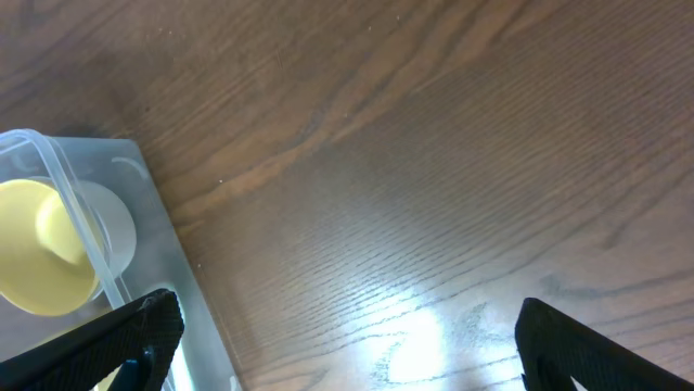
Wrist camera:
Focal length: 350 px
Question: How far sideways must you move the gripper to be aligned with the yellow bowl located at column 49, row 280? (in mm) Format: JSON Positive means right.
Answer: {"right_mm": -261}

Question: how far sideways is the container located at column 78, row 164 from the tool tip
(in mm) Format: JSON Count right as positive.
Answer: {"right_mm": -201}

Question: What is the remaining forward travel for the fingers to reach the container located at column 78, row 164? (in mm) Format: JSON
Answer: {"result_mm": 175}

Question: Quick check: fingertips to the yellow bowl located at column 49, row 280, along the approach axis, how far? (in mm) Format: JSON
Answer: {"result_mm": 174}

